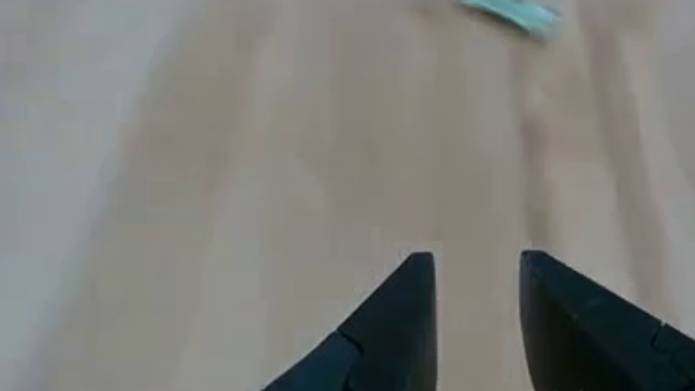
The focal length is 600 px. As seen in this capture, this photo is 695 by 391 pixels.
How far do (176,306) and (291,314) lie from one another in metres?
0.041

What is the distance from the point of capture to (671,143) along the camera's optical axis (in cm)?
30.5

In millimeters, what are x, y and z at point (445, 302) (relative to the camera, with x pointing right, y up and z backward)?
(40, -43, -242)

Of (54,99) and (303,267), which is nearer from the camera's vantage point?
(303,267)

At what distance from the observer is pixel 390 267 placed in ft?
0.812

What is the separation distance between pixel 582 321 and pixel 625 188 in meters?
0.237

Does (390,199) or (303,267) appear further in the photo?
(390,199)

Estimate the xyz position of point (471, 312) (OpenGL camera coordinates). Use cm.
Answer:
(5.1, -4.7, -24.0)

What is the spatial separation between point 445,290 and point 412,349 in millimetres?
179

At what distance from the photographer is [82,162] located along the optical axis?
258mm

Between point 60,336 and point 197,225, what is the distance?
0.060 meters

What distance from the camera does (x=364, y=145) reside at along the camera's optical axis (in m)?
0.280

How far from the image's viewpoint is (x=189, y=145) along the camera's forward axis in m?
0.269

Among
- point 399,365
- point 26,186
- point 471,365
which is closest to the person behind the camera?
point 399,365

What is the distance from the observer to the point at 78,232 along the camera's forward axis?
241 mm

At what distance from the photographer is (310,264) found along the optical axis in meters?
0.245

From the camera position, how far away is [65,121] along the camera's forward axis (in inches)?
10.54

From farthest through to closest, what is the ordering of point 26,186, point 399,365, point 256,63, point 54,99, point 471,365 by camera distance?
point 256,63 → point 54,99 → point 26,186 → point 471,365 → point 399,365

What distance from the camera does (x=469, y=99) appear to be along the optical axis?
30.4 cm

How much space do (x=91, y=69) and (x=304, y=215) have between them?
0.399 feet

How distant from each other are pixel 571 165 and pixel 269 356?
169 millimetres

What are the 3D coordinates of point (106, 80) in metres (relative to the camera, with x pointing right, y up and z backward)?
(-0.107, 0.052, -0.282)

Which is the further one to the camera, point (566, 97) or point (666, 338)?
point (566, 97)
